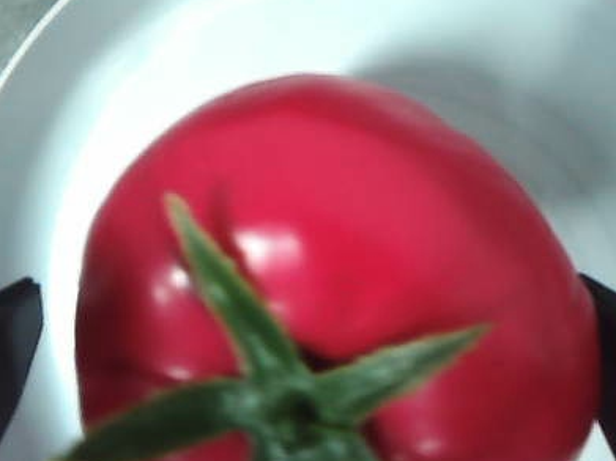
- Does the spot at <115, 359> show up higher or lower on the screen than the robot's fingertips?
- lower
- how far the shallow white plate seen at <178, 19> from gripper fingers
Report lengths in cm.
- 6.7 centimeters
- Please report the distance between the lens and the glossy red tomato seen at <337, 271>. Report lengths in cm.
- 8.5 centimeters
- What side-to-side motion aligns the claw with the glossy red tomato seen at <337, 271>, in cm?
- right: 0.3 centimeters
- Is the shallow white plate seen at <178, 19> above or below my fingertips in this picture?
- above
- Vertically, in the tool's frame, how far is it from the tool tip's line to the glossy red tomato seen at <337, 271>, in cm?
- up: 2.6 centimeters
